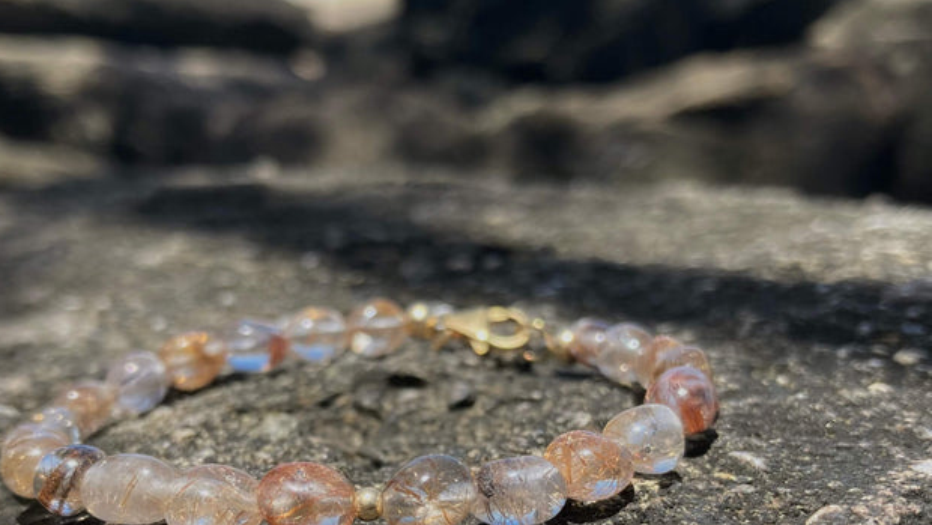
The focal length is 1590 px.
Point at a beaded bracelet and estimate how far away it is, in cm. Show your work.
Position in the image: (325, 486)
Opposite edges: (0, 456), (716, 402)
Apparent span = √((716 - 0)² + (456 - 402)²) = 718 px
Real span ≈ 6.1 cm
Distance = focal length × real span / apparent span = 1590 × 6.1 / 718 = 13.5 cm
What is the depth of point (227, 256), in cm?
18.9
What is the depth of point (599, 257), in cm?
17.9
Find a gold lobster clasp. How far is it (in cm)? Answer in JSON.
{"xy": [489, 328], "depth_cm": 15.8}
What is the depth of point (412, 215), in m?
0.197
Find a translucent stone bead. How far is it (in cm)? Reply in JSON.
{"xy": [307, 500], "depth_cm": 13.0}
